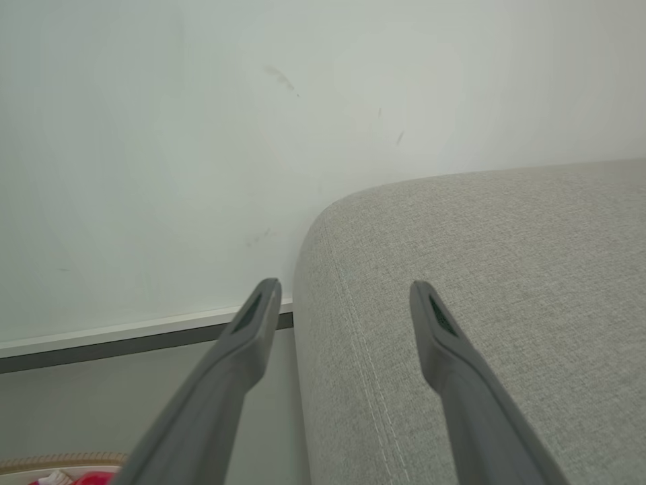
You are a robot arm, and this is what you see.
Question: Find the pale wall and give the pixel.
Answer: (189,134)

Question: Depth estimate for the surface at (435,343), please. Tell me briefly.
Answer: Around 3.1 inches.

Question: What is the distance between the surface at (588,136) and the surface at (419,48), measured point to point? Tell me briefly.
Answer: That's roughly 13.4 inches.

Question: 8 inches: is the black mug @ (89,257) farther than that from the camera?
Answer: I can't spot any black mug.

